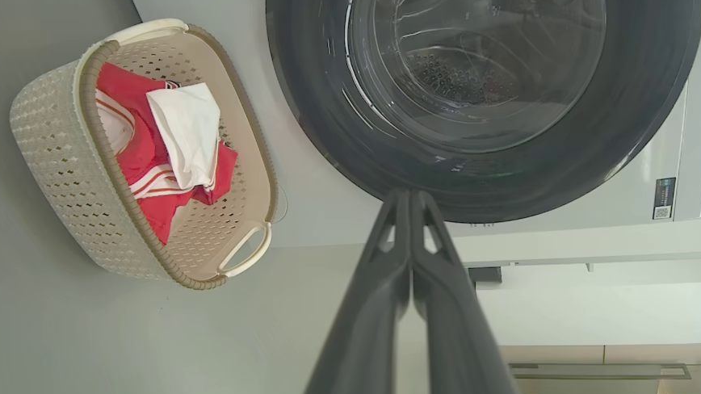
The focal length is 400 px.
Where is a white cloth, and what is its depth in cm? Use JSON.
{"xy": [185, 108], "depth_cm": 45.3}
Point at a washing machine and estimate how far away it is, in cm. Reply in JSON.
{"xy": [504, 17], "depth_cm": 50.4}
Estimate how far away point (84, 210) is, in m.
0.39
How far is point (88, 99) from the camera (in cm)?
32.3
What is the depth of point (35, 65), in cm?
40.8
